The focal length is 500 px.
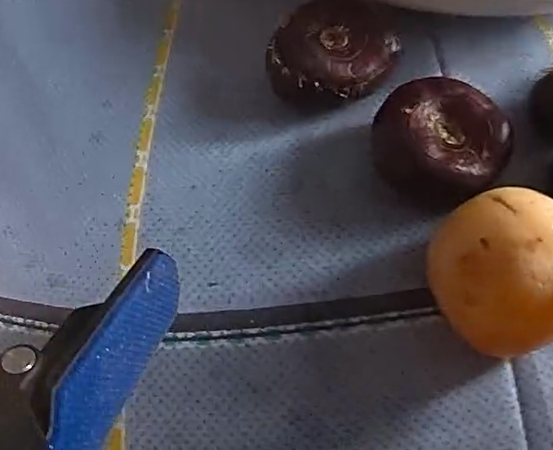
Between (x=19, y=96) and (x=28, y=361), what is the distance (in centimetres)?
14.7

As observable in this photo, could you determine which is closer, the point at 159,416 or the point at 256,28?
the point at 159,416

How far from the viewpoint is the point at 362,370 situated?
124 mm

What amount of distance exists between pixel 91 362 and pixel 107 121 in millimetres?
115

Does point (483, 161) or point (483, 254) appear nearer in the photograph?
point (483, 254)

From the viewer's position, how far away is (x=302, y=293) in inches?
5.39

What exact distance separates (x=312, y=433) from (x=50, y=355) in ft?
0.218

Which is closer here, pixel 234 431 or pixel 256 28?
pixel 234 431

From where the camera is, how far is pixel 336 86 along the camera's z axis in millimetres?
151

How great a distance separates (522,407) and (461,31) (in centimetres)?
14.0

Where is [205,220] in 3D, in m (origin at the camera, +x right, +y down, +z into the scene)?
(-0.021, -0.001, 0.151)

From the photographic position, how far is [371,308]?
13.2cm

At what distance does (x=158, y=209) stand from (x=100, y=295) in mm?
33

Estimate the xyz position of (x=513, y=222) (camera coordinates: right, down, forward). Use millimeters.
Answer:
(52, 1, 104)

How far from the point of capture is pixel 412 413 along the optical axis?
0.383 feet

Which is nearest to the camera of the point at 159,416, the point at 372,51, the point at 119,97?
the point at 159,416

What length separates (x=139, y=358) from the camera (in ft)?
0.325

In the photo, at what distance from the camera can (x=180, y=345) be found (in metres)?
0.133

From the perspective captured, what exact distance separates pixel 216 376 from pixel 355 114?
0.095 m

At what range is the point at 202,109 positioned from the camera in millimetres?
173

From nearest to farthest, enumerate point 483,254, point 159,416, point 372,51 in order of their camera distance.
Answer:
1. point 483,254
2. point 159,416
3. point 372,51

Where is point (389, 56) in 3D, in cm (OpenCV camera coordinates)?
(3.6, -5.5, 15.4)

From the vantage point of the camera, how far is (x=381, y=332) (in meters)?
0.128
